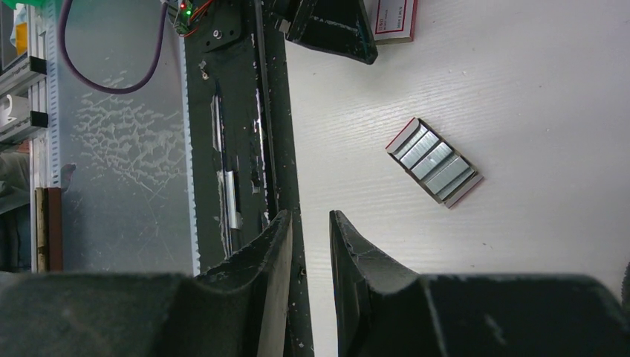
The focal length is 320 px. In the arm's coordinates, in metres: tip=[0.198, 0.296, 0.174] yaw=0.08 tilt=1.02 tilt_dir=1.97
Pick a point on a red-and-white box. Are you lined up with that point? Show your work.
Red-and-white box: at (397, 16)
Going straight down, the gripper lands at: (394, 206)
Offset right in the picture: about 0.007 m
Offset up in the picture: about 0.177 m
Picture right, in the arm's axes = (cos(yaw), sin(yaw)) = (cos(0.08), sin(0.08)) = (0.997, 0.080)
Picture up, in the arm's axes = (-sin(yaw), cos(yaw)) = (-0.080, 0.997)
Move = offset right * picture right + offset up * picture up = 0.007 * (0.997, 0.080) + 0.177 * (-0.080, 0.997) = (-0.007, 0.177) m
Target = tip + move = (0.198, 0.296) + (-0.007, 0.177) = (0.191, 0.473) m
Distance to move = sqrt((-0.007)^2 + 0.177^2) = 0.177 m
Lined up (within 0.02 m)? 0.177 >= 0.02, so no
